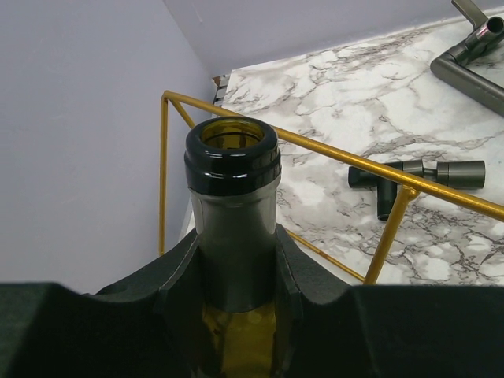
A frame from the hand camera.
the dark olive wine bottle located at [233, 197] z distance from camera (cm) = 9.2
